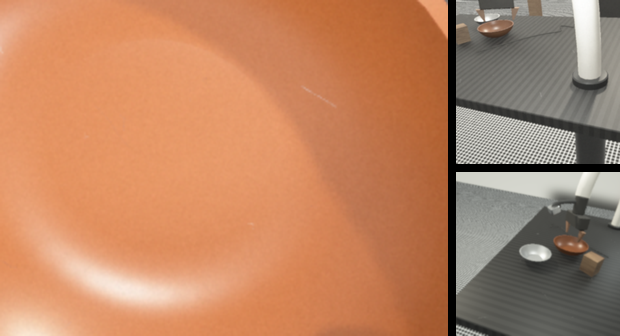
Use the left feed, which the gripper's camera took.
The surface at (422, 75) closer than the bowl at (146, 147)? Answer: Yes.
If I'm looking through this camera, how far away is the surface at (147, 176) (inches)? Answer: 7.1in.
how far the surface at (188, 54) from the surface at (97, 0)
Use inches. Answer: 0.9in.
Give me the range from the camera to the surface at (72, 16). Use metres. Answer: 0.159m.
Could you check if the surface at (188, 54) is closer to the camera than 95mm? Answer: No.
